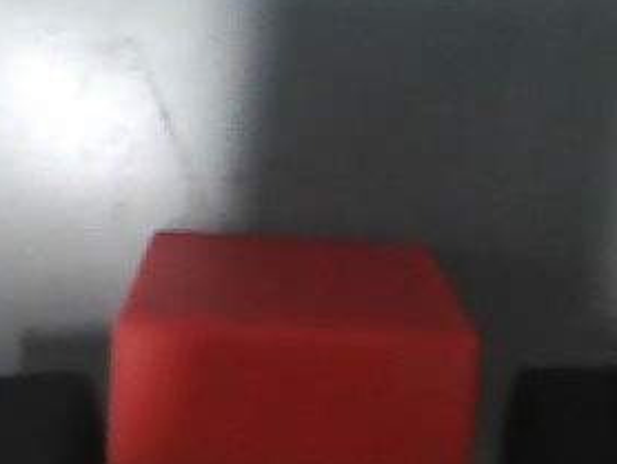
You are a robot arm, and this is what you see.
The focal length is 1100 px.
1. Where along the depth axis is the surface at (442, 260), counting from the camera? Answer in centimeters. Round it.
14 cm
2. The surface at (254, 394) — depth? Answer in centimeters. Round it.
11 cm
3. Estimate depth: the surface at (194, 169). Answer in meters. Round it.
0.14 m
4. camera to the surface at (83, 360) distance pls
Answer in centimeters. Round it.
14 cm
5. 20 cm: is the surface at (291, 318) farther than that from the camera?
Nope
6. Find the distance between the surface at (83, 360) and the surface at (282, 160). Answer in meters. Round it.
0.04 m
